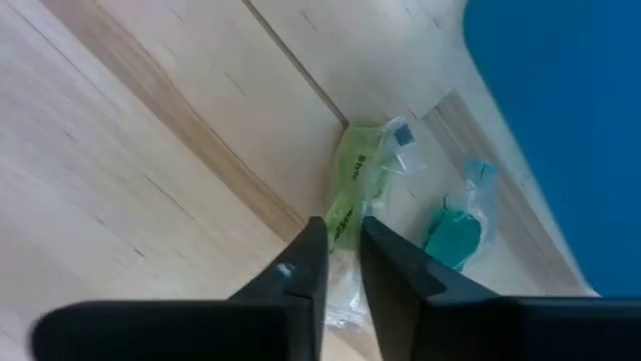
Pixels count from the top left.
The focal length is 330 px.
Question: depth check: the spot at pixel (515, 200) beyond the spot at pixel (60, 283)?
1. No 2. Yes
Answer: 2. Yes

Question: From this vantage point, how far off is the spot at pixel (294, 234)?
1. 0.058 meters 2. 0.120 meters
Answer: 2. 0.120 meters

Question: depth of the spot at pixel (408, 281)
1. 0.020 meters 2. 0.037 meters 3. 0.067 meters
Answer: 3. 0.067 meters

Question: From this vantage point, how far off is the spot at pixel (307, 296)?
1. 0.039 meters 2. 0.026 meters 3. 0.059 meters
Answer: 3. 0.059 meters

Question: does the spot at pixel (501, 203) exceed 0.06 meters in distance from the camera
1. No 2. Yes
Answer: 2. Yes

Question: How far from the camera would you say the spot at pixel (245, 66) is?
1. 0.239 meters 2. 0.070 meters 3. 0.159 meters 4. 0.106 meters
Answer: 4. 0.106 meters

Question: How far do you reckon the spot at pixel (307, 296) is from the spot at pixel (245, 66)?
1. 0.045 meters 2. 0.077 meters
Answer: 2. 0.077 meters

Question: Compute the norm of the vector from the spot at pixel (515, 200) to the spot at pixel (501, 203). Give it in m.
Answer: 0.008 meters.

